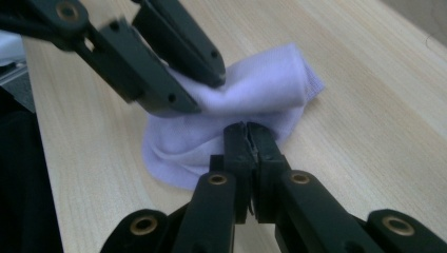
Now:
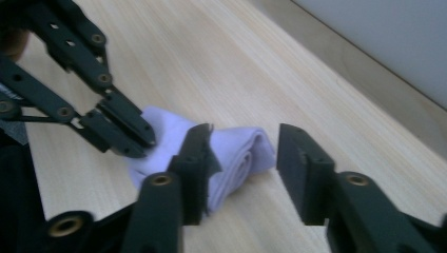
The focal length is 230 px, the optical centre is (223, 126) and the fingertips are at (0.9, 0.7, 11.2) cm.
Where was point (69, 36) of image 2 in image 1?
out of view
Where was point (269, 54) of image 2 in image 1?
[331, 7]
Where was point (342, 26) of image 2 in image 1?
out of view
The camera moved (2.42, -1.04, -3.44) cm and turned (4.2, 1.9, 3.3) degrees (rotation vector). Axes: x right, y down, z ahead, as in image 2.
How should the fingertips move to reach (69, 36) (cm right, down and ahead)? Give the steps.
Same point in image 1: out of view, so can't triangulate
Estimated depth ≈ 12.1 cm
Right of the camera = (x − centre x) × depth / focal length = (69 − 223) × 12.1 / 230 = -8.1 cm
Down from the camera = (y − centre y) × depth / focal length = (36 − 126) × 12.1 / 230 = -4.7 cm
Offset = (right, down, depth) − fingertips = (-8.1, -4.7, 12.1) − (0.9, 0.7, 11.2) = (-9.0, -5.4, 0.9) cm
Would closing now pinch that exact spot? no
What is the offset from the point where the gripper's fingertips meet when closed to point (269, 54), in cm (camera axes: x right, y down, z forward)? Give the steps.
Same point in image 1: (331, 7)
Lens distortion: small
With the camera's turn undone = (331, 7) rotated by (-4.2, -1.9, -3.3) degrees = (312, 24)
Disparity in x = 312 − 269 = 43 px
Pixels from centre = 312 − 223 = 89 px
Depth = (focal length × move right − pixels from centre × move ahead) / disparity = (230 × 2.42 − 89 × (-3.44)) / 43 = (556.6 − (-306.16)) / 43 = 862.76 / 43 = 20.1 cm
Right of the camera = (x − centre x) × depth / focal length = (269 − 223) × 20.1 / 230 = 4.0 cm
Down from the camera = (y − centre y) × depth / focal length = (54 − 126) × 20.1 / 230 = -6.3 cm
Offset = (right, down, depth) − fingertips = (4.0, -6.3, 20.1) − (0.9, 0.7, 11.2) = (3.1, -7.0, 8.9) cm
Would closing now pinch that exact spot? no
